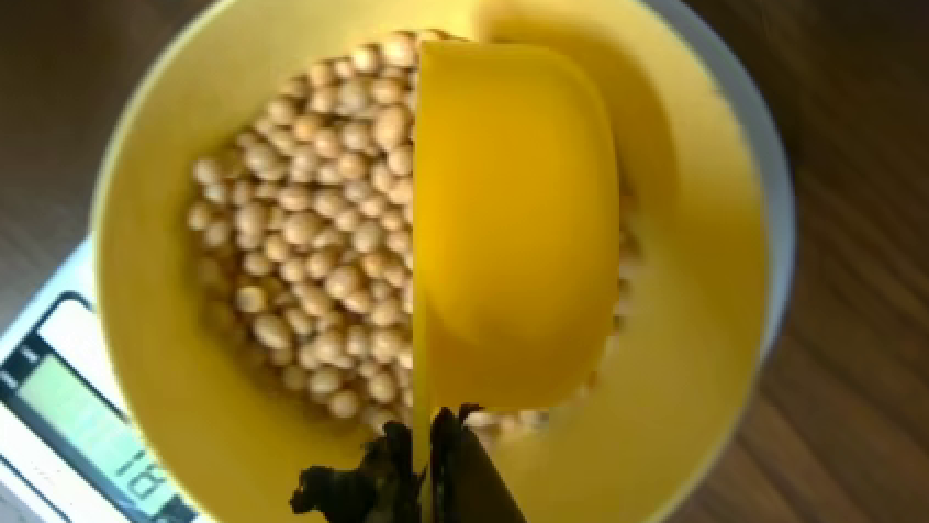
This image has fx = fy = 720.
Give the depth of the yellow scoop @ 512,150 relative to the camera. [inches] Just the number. 3.9
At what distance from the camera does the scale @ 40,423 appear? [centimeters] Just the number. 19.7
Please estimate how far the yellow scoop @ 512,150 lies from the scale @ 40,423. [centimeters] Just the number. 16.4
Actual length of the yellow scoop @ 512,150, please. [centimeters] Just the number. 5.5
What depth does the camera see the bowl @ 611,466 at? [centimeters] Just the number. 14.2
